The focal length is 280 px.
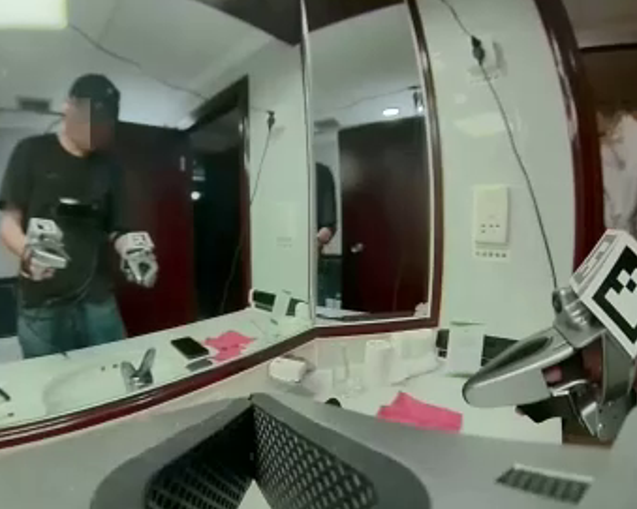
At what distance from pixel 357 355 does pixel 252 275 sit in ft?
2.364

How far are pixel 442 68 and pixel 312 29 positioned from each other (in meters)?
0.551

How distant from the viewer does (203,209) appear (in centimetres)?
179.8

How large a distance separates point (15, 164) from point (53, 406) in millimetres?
728

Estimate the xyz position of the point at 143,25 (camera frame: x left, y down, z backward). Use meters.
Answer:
(0.737, -1.079, -0.916)

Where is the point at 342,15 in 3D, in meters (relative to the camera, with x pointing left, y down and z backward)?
(-0.139, -0.893, -0.903)

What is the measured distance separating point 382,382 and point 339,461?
714 mm

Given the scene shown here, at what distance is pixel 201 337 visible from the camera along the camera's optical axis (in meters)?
0.945

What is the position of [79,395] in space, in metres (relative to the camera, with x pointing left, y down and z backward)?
(0.568, 0.364, -0.497)

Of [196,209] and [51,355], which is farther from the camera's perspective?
[196,209]

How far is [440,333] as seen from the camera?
84.3cm

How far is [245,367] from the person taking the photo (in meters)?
0.562

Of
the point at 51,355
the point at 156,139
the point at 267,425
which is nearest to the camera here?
the point at 267,425

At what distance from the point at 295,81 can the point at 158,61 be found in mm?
840

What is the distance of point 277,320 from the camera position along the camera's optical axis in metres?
1.139

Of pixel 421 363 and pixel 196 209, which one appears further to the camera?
pixel 196 209

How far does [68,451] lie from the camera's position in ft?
0.891

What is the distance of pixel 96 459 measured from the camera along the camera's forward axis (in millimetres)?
307

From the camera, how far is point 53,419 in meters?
0.262

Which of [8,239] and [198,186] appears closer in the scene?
[8,239]

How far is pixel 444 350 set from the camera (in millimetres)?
828

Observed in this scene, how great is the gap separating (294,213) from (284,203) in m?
0.066

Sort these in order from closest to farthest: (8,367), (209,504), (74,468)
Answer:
(209,504), (74,468), (8,367)
